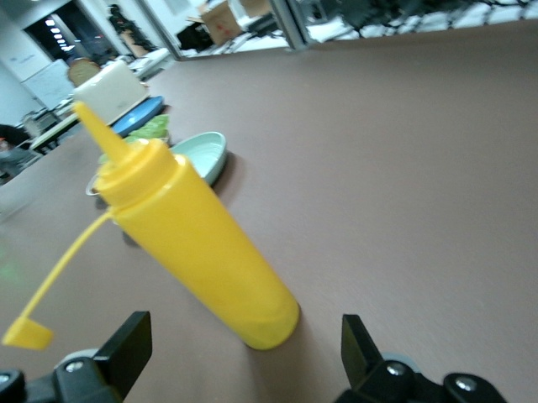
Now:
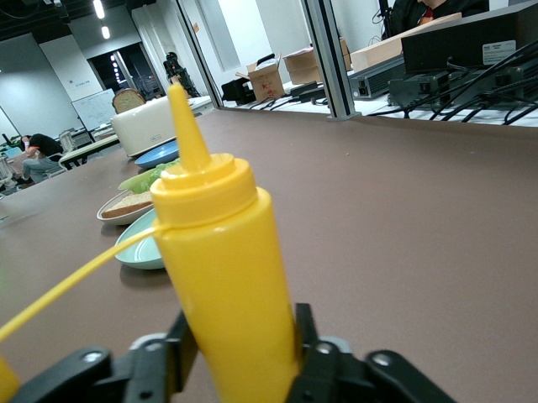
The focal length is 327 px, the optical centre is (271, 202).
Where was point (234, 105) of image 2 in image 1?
[194, 53]
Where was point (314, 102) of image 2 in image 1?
[272, 35]
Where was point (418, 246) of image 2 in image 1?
[371, 159]
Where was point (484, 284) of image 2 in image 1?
[422, 179]
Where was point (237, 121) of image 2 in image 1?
[200, 70]
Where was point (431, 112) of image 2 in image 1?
[383, 27]
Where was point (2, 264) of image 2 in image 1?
[13, 254]
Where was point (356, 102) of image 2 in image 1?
[311, 28]
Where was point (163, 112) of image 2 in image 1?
[121, 76]
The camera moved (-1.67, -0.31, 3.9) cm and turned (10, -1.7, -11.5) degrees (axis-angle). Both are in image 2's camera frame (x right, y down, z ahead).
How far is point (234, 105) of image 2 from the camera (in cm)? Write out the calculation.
Same point in image 1: (194, 53)
Lens distortion: small
With the camera's turn undone = (194, 53) rotated by (-10, 1.7, 11.5) degrees = (232, 107)
Shift in x = 232 - 234 = -2 px, too small to triangulate
Depth: about 168.2 cm
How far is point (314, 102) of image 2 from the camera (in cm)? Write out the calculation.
Same point in image 1: (272, 35)
Lens distortion: small
With the camera's turn undone = (272, 35) rotated by (-10, 1.7, 11.5) degrees = (307, 105)
Shift in x = 307 - 314 = -7 px, too small to triangulate
Depth: about 100.5 cm
